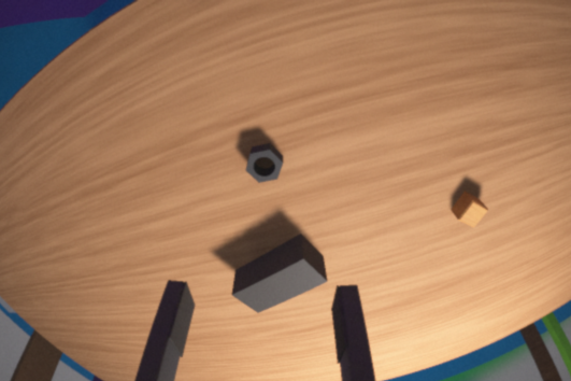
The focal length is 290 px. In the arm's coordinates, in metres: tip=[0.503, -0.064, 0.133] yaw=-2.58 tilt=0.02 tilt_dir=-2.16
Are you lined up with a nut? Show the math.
Nut: pixel (265, 171)
Spot straight below the gripper: (269, 165)
Offset right in the picture ≈ -0.003 m
Offset up in the picture ≈ -0.003 m
Picture right, in the arm's axes = (cos(yaw), sin(yaw)) = (cos(-2.58), sin(-2.58)) = (-0.846, -0.533)
Picture up, in the arm's axes = (-sin(yaw), cos(yaw)) = (0.533, -0.846)
Move = offset right · picture right + offset up · picture up = -0.003 · (-0.846, -0.533) + (-0.003) · (0.533, -0.846) = (0.001, 0.004) m
New position = tip + move = (0.503, -0.064) + (0.001, 0.004) = (0.504, -0.060) m
Distance to move = √(0.001² + 0.004²) = 0.004 m
Lined up (within 0.02 m)? 0.004 < 0.02, so yes
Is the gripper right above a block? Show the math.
Block: pixel (280, 274)
Spot straight below the gripper: (269, 165)
Offset right in the picture ≈ 0.009 m
Offset up in the picture ≈ -0.093 m
Picture right, in the arm's axes = (cos(yaw), sin(yaw)) = (cos(-2.58), sin(-2.58)) = (-0.846, -0.533)
Picture up, in the arm's axes = (-sin(yaw), cos(yaw)) = (0.533, -0.846)
Move = offset right · picture right + offset up · picture up = 0.009 · (-0.846, -0.533) + (-0.093) · (0.533, -0.846) = (-0.057, 0.074) m
New position = tip + move = (0.503, -0.064) + (-0.057, 0.074) = (0.446, 0.010) m
Distance to move = √((-0.057)² + 0.074²) = 0.093 m
Lined up (within 0.02 m)? 0.093 ≥ 0.02, so no
